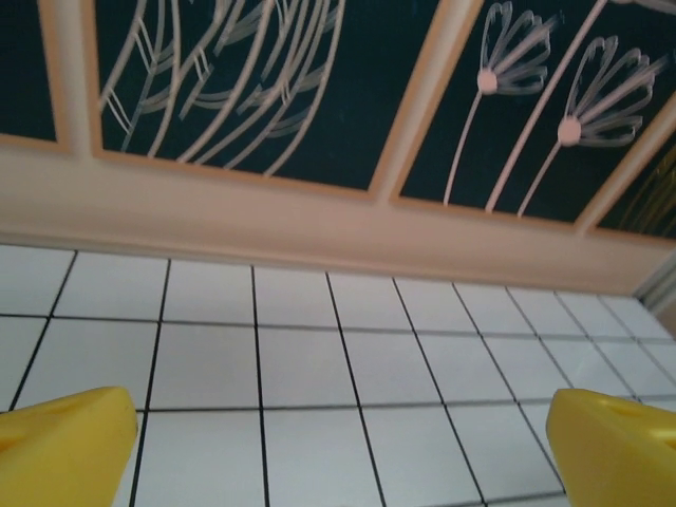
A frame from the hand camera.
Assess if the point at (161,92) is at a larger distance from the camera than the point at (494,135). Yes or no?
No.
Does the point at (57,128) fall at a range of less than 100 cm from the camera? Yes or no?
Yes.
Next, the distance between the point at (503,201) and the point at (161,92).
The actual distance between the point at (503,201) and the point at (161,92) is close to 45.6 cm.
How far does the camera sit from the point at (396,129)?
Judging by eye, the point at (396,129) is 48.8 cm from the camera.
From the camera, how far is the point at (464,423)?
The range from the camera to the point at (464,423) is 44.3 cm.
Is the distance from the camera to the point at (198,160) greater than the distance to the point at (503,201)? Yes or no?
No.
